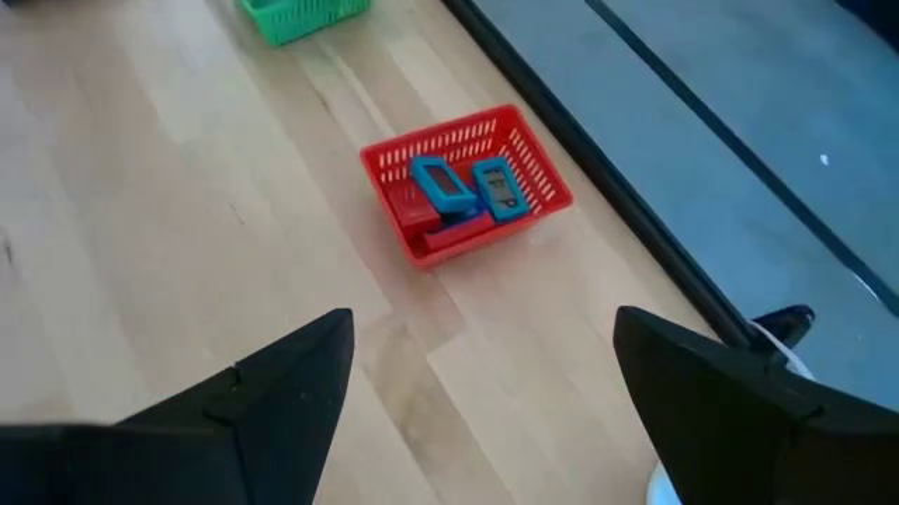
Advance the TCP 18 cm along its approach direction: would it remain short of the red basket @ x=464, y=183? Return a boolean. True
